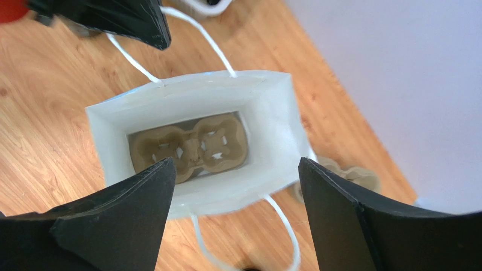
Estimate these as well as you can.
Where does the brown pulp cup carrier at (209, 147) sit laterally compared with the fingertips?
5.7 cm to the left.
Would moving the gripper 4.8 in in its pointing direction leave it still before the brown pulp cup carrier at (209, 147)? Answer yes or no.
Yes.
